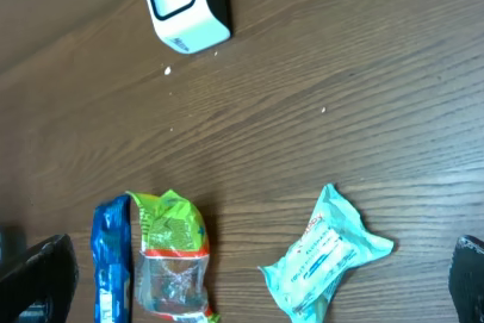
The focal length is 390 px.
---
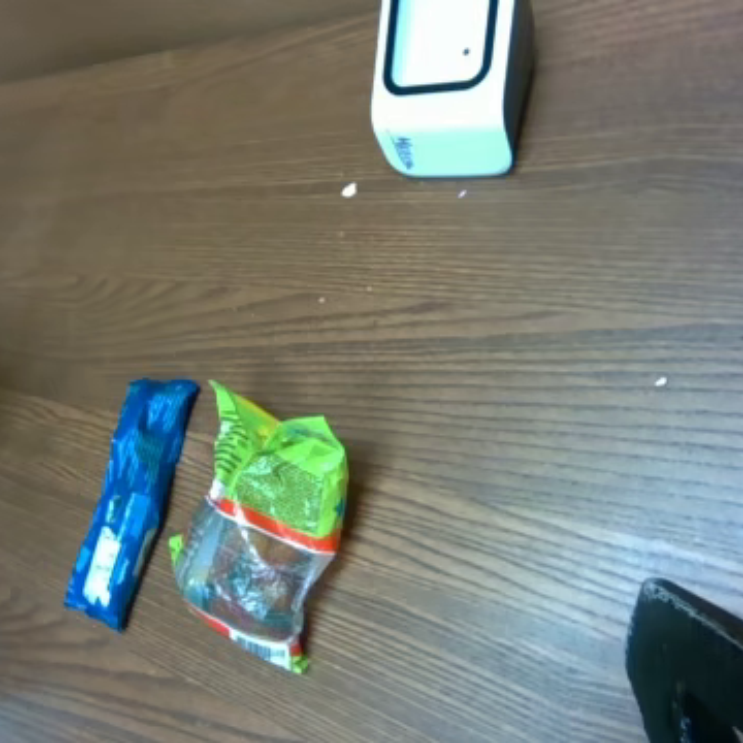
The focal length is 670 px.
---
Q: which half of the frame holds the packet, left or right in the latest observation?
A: left
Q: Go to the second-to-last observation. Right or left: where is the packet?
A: right
